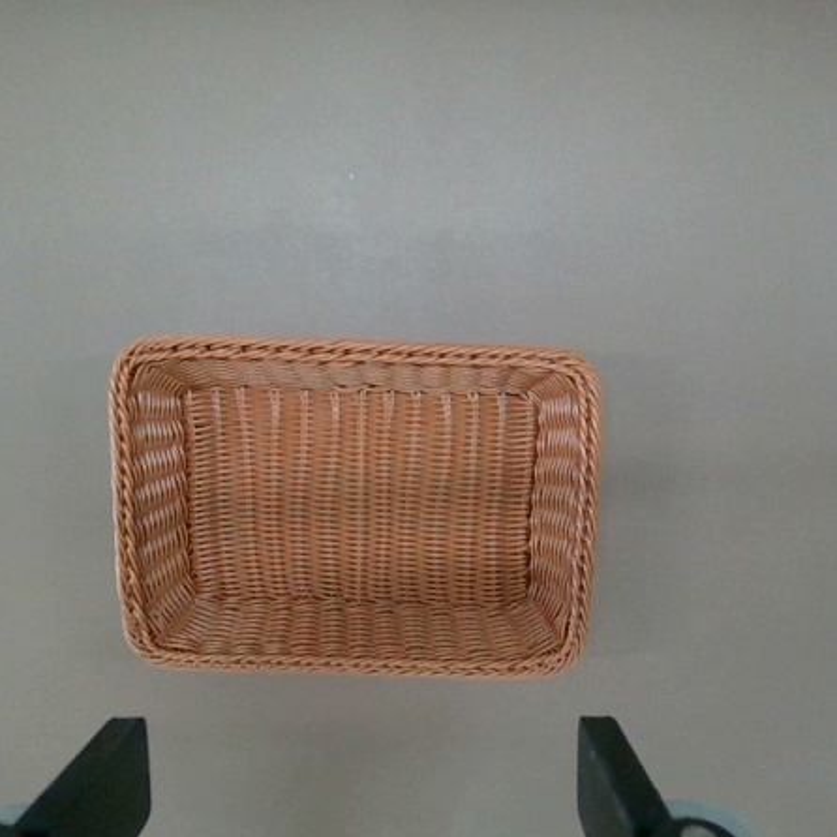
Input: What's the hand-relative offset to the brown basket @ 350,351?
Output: Left by 33 mm, then up by 106 mm, then forward by 348 mm.
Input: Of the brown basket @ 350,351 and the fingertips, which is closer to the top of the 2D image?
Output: The brown basket @ 350,351.
